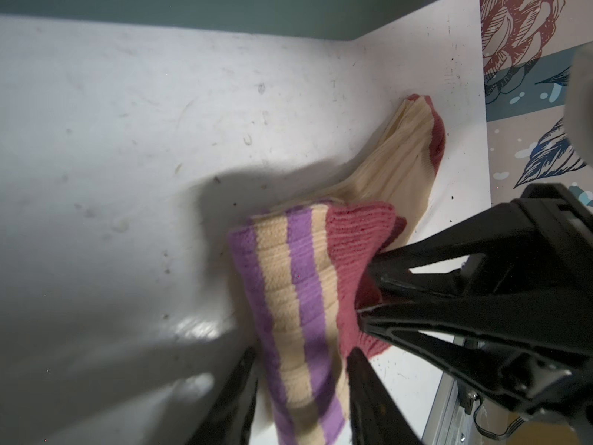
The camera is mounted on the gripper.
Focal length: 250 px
The actual distance between the striped sock at column 294, row 270 and the spot at pixel column 449, row 107 is close to 31.1 cm.
The striped sock at column 294, row 270 has a depth from the camera of 8.1 cm.
The segment joining the spot at pixel column 525, row 60 and the spot at pixel column 166, row 392 has a length of 68.2 cm.
Relative to the camera, the spot at pixel column 194, row 142 sits at a depth of 7.7 cm.
